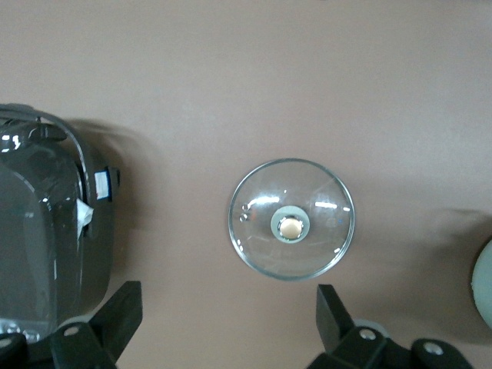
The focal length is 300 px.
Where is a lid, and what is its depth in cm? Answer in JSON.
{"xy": [293, 218], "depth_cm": 52.0}
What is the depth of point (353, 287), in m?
0.584
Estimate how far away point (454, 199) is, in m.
0.549
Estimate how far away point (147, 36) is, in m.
0.561
